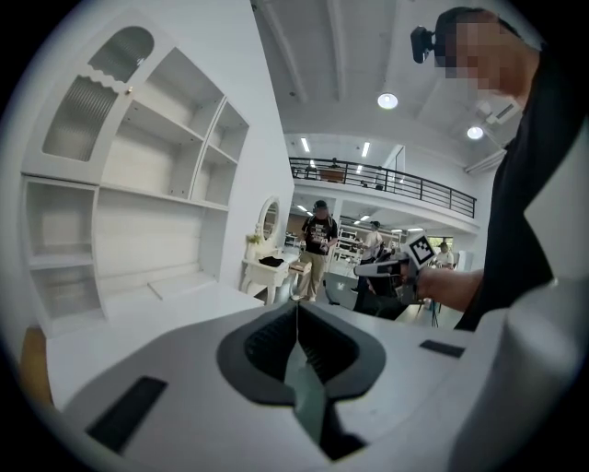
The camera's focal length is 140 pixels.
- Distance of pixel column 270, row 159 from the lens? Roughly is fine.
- 159 centimeters.
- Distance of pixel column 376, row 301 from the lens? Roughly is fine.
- 80 centimeters.
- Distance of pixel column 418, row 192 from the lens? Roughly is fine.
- 355 centimeters.
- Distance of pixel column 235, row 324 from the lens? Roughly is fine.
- 7 centimeters.
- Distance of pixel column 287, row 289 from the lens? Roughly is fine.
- 245 centimeters.
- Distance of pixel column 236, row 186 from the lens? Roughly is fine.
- 118 centimeters.
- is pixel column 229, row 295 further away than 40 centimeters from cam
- Yes.
